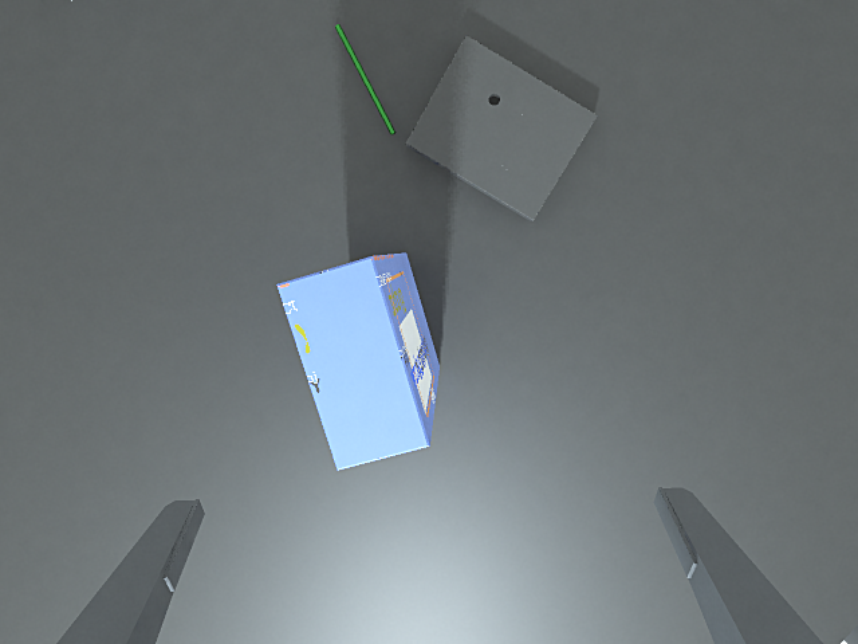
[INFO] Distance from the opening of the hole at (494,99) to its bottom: 6 mm
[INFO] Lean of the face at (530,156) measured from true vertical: 90°
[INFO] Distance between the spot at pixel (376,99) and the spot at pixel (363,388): 193 mm
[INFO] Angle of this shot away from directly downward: 8°
